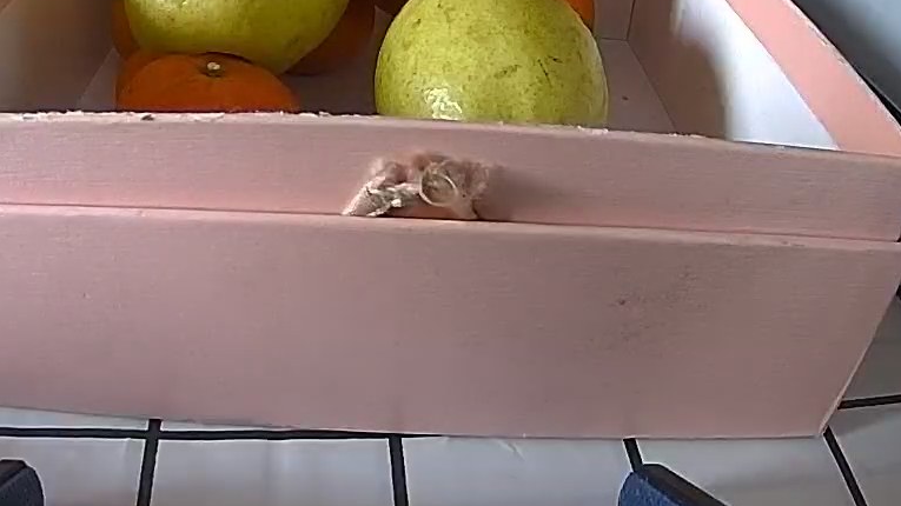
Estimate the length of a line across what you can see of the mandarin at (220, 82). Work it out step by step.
Actual size ≈ 4.0 cm
Endpoints: (119, 82), (283, 82)
Size in the image = 283 - 119 = 164 px
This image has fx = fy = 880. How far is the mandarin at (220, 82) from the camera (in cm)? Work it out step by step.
Distance = focal length · actual size / size in the image = 880 · 4.0 / 164 = 21.5 cm
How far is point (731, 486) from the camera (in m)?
0.157
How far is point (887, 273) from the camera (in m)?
0.137
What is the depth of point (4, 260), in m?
0.148
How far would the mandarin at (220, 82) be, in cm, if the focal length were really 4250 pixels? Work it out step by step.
Distance = focal length · actual size / size in the image = 4250 · 4.0 / 164 = 103.7 cm
